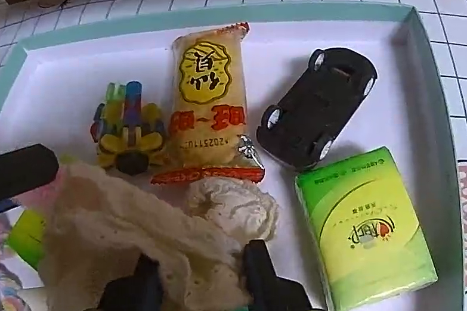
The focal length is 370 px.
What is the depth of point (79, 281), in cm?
11.8
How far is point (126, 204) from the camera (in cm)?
12.1
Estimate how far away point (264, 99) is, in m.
0.209
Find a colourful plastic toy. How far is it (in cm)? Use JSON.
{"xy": [128, 129], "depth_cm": 18.2}
